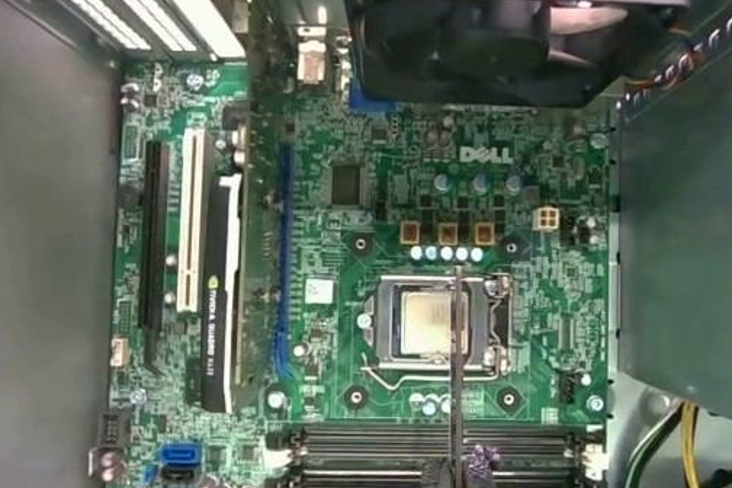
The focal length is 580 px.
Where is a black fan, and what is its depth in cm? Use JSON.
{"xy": [533, 31], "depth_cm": 17.9}
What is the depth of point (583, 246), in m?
0.29
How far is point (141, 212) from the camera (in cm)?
27.9
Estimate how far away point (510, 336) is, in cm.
28.7
